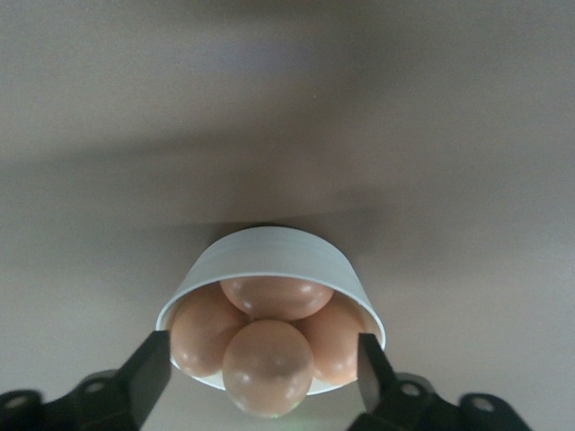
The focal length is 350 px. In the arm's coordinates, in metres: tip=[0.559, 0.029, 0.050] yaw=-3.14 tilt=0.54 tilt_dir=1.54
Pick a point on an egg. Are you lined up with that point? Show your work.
Egg: pixel (266, 296)
Spot straight below the gripper: (266, 343)
Offset right in the picture: about 0.000 m
Offset up in the picture: about 0.019 m
Picture right, in the arm's axes = (cos(yaw), sin(yaw)) = (cos(-3.14), sin(-3.14)) = (-1.000, -0.002)
Picture up, in the arm's axes = (-sin(yaw), cos(yaw)) = (0.002, -1.000)
Move = offset right * picture right + offset up * picture up = 0.000 * (-1.000, -0.002) + 0.019 * (0.002, -1.000) = (0.000, -0.019) m
New position = tip + move = (0.559, 0.029) + (0.000, -0.019) = (0.559, 0.010) m
Length of the move = sqrt(0.000^2 + (-0.019)^2) = 0.019 m
Lined up (within 0.02 m)? 0.019 < 0.02, so yes
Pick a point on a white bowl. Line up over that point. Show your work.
White bowl: pixel (268, 250)
Spot straight below the gripper: (266, 343)
Offset right in the picture: about 0.001 m
Offset up in the picture: about 0.036 m
Picture right, in the arm's axes = (cos(yaw), sin(yaw)) = (cos(-3.14), sin(-3.14)) = (-1.000, -0.002)
Picture up, in the arm's axes = (-sin(yaw), cos(yaw)) = (0.002, -1.000)
Move = offset right * picture right + offset up * picture up = 0.001 * (-1.000, -0.002) + 0.036 * (0.002, -1.000) = (-0.001, -0.036) m
New position = tip + move = (0.559, 0.029) + (-0.001, -0.036) = (0.558, -0.007) m
Length of the move = sqrt((-0.001)^2 + (-0.036)^2) = 0.036 m
Lined up before moving (within 0.02 m)? 0.036 >= 0.02, so no
